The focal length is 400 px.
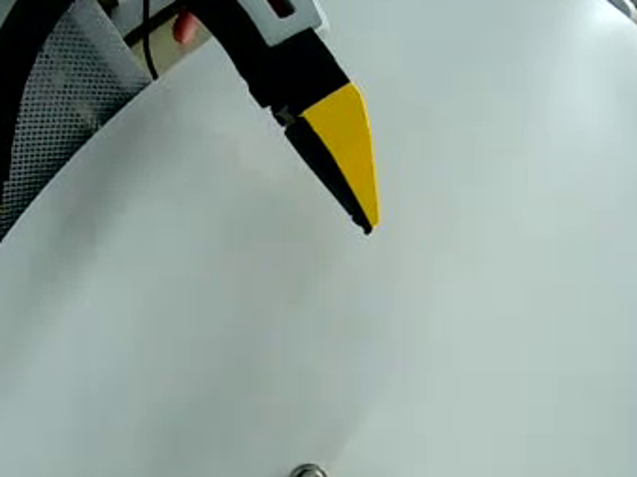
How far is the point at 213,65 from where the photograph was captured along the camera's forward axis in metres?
0.240

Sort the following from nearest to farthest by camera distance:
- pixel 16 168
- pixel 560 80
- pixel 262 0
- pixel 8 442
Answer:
pixel 262 0 < pixel 8 442 < pixel 16 168 < pixel 560 80

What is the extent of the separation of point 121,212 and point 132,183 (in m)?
0.018

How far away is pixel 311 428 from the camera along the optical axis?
0.160 m

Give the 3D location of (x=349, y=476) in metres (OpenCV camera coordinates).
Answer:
(0.015, 0.102, 0.152)

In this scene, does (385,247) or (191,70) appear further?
(191,70)

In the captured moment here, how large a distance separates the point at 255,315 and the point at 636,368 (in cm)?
22.3

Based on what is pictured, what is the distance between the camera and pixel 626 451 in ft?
0.511

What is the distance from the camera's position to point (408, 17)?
0.884ft

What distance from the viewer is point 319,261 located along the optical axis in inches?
7.47

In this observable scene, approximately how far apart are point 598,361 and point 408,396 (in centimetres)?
11.7

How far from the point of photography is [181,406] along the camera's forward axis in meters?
0.161

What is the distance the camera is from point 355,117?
123 mm

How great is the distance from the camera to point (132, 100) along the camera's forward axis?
22.8 cm

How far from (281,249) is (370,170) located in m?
0.076

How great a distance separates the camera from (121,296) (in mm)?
179

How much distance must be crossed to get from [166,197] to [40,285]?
0.283ft

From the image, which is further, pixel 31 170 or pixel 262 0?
pixel 31 170

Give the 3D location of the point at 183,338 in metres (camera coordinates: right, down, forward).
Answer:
(-0.062, 0.045, 0.173)

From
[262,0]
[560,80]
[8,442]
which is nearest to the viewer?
[262,0]

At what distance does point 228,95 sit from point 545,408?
0.247 m

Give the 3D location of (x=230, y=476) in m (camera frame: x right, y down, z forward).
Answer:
(-0.038, 0.103, 0.149)

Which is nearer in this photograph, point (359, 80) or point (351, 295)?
point (351, 295)
